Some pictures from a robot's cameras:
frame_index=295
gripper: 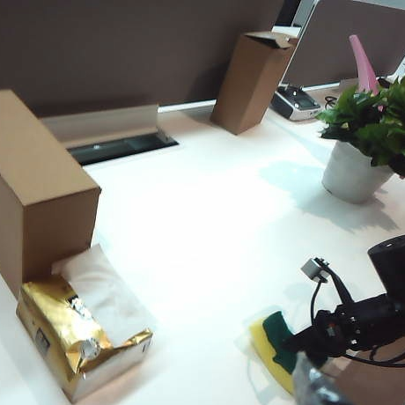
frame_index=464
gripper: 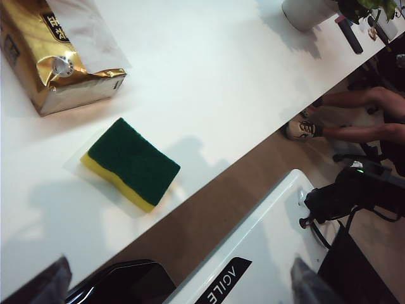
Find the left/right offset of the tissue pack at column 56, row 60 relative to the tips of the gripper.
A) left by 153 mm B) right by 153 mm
A) left by 153 mm
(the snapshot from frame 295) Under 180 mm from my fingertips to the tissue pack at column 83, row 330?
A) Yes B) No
B) No
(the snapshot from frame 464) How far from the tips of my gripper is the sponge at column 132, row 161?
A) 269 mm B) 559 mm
A) 269 mm
